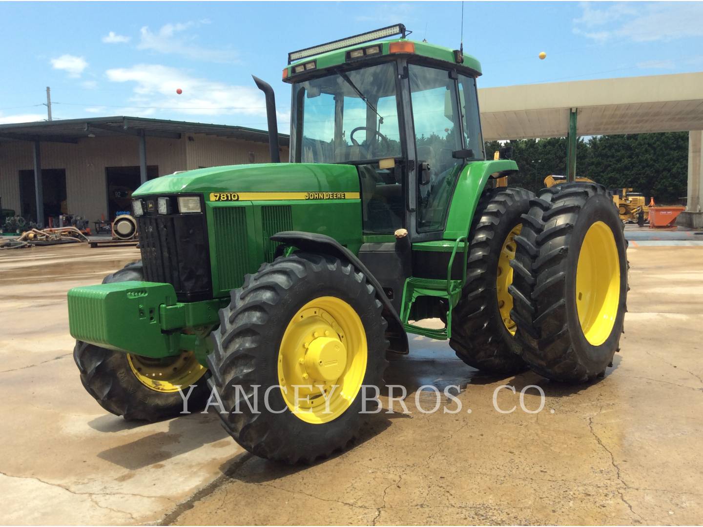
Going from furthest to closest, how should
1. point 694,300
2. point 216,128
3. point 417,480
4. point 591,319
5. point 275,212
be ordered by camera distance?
point 216,128
point 694,300
point 591,319
point 275,212
point 417,480

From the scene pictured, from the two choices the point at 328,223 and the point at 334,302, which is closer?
the point at 334,302

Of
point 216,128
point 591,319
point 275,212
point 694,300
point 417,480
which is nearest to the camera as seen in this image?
point 417,480

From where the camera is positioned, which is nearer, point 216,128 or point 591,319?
point 591,319

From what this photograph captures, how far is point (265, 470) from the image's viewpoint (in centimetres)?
332

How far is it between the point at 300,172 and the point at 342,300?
41.6 inches

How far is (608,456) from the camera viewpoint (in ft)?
10.9

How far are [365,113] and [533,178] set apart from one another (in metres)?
43.6

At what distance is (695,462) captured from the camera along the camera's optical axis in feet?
10.6

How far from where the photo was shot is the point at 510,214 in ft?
15.9

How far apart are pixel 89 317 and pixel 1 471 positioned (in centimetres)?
113

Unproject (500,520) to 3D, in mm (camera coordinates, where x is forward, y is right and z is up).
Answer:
(2705, 692, -1197)

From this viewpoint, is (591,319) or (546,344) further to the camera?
(591,319)

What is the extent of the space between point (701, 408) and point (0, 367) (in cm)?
618

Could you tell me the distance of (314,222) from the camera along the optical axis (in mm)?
4152

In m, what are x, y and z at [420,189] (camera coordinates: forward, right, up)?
(4.62, 0.55, 0.59)

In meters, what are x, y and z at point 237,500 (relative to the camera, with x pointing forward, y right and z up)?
(2.99, -0.59, -1.22)

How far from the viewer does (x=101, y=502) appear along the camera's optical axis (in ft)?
9.98

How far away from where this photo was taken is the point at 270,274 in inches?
129

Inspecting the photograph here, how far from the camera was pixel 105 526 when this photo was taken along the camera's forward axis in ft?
9.11

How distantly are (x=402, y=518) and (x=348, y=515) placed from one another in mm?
259

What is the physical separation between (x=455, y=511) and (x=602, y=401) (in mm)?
2017

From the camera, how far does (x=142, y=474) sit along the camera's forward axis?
133 inches
